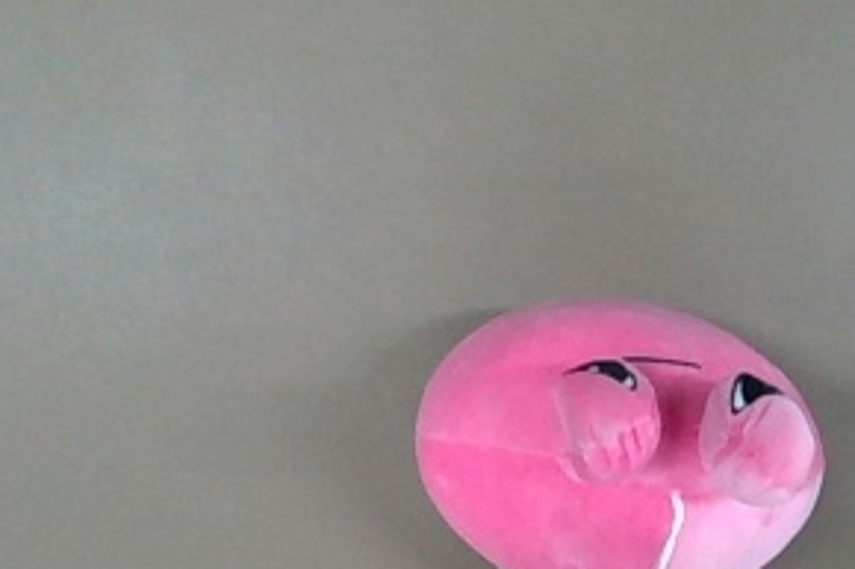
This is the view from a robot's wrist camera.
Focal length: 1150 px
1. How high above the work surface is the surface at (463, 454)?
about 10.4 centimeters
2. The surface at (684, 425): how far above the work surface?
about 15.0 centimeters
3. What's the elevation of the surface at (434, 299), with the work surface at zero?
about 0.0 centimeters
